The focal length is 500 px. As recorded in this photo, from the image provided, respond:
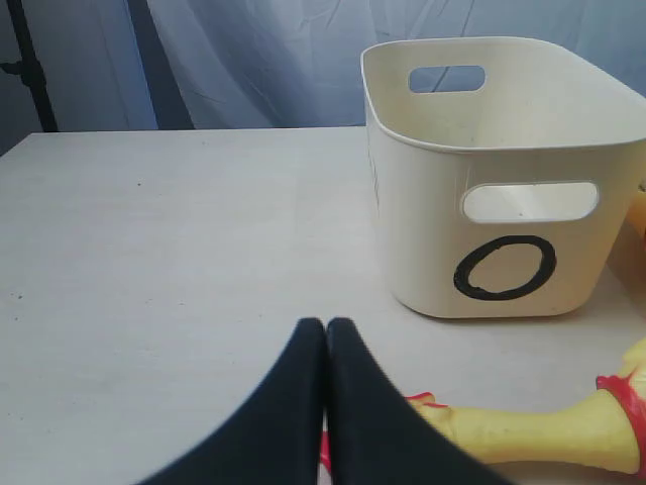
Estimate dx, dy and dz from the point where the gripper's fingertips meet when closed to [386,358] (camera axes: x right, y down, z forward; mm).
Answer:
(43, 63, 224)

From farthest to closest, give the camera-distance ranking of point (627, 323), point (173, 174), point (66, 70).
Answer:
point (66, 70) > point (173, 174) > point (627, 323)

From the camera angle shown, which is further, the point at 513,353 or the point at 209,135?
the point at 209,135

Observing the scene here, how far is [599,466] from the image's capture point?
24.9 cm

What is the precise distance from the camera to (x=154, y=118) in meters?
1.028

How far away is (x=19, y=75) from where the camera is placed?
0.757 meters

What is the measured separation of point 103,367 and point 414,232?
0.233m

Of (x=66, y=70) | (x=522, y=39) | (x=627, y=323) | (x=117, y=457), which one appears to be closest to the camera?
(x=117, y=457)

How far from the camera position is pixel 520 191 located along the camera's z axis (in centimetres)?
50.3

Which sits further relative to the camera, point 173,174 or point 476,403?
point 173,174

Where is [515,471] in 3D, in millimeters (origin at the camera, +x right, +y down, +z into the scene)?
(106, 137, 274)

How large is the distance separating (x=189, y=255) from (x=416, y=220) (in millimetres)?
227

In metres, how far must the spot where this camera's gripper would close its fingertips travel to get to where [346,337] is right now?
0.018

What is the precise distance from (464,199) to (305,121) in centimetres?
62.1

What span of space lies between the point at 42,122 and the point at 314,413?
33.64 inches

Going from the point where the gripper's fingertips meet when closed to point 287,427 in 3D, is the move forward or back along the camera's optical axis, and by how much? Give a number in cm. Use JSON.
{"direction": "back", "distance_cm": 4.8}

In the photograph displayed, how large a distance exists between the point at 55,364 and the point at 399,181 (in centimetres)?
27.0

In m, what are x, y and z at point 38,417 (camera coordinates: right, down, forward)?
(-0.178, 0.124, 0.316)

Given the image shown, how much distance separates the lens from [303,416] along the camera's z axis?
0.076 meters

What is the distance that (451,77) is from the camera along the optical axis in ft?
2.542

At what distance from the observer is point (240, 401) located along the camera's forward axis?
0.320 m

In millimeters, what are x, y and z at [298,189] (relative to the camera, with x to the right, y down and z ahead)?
(-25, -34, 545)

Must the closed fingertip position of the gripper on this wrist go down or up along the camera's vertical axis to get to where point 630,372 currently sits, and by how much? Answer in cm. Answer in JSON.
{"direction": "down", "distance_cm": 4.4}

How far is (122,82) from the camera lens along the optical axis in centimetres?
100.2

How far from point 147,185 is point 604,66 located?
2.208ft

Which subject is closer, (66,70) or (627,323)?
(627,323)

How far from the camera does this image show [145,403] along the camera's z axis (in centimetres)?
32.2
